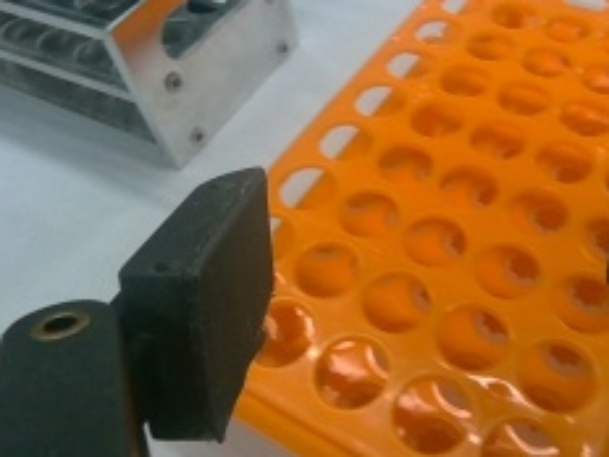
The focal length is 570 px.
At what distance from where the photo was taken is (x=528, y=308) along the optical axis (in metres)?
0.142

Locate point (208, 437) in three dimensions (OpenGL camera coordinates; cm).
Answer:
(-1.2, -2.8, -7.9)

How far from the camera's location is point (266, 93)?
11.45 inches

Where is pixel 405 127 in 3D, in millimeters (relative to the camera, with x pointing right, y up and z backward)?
(34, 34, -189)

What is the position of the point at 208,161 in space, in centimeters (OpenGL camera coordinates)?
(-4.2, 3.1, -26.9)

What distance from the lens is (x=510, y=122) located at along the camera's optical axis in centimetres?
18.2

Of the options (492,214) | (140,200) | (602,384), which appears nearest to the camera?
(602,384)

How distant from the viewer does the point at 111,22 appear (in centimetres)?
21.4

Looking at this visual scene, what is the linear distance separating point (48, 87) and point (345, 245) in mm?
196

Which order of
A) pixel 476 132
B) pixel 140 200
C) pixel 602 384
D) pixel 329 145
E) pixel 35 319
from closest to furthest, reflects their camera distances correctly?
pixel 35 319
pixel 602 384
pixel 476 132
pixel 329 145
pixel 140 200

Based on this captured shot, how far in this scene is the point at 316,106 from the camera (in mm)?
278

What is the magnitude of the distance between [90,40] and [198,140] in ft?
0.190

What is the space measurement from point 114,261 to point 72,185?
5.3 cm

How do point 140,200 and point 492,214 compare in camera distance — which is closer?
point 492,214

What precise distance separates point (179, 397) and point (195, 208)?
0.028m

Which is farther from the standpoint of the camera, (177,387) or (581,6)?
(581,6)

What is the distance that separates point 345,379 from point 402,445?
0.023 m

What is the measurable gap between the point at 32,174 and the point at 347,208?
0.176 meters

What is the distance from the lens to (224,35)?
26.1cm

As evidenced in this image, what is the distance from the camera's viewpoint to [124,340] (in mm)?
75

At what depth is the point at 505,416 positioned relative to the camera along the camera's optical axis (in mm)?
128

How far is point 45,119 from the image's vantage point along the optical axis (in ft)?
1.009

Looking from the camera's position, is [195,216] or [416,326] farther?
[416,326]
